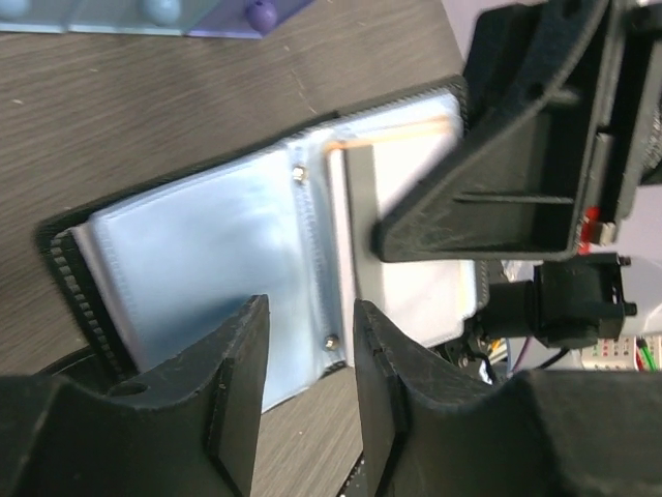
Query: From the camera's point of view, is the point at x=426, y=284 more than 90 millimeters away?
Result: Yep.
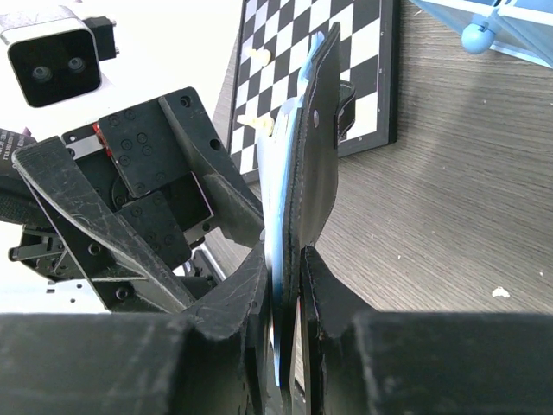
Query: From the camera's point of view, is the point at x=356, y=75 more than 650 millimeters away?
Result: Nope.
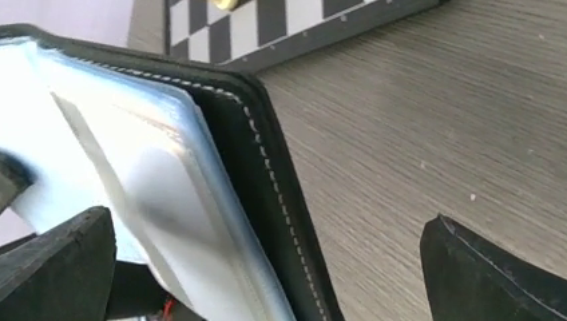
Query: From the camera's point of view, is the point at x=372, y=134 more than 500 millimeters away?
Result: Nope.
